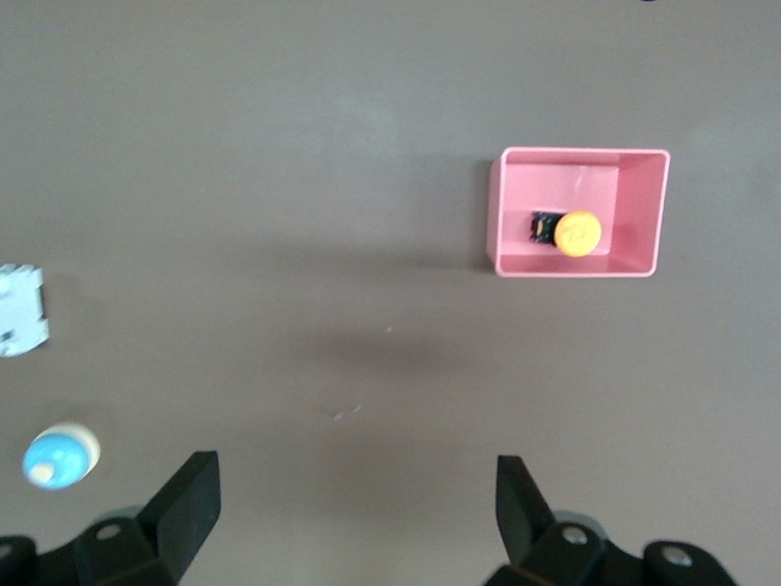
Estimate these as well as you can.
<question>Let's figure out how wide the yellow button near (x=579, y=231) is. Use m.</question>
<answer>0.039 m.</answer>
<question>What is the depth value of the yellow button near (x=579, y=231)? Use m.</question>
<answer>0.396 m.</answer>
